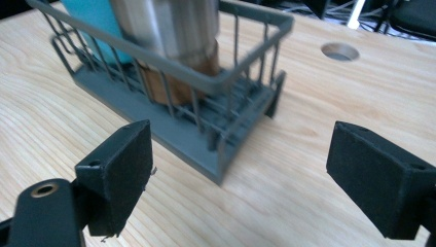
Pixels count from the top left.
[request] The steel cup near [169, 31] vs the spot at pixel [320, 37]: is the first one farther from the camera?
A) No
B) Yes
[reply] A
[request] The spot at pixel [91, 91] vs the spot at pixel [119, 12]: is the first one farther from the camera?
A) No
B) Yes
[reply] B
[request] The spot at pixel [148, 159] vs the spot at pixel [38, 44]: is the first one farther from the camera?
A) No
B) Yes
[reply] A
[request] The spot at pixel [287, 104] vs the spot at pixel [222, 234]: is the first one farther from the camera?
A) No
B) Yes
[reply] B
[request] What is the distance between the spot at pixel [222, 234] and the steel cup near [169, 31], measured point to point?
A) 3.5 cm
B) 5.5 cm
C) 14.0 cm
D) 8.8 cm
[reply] C
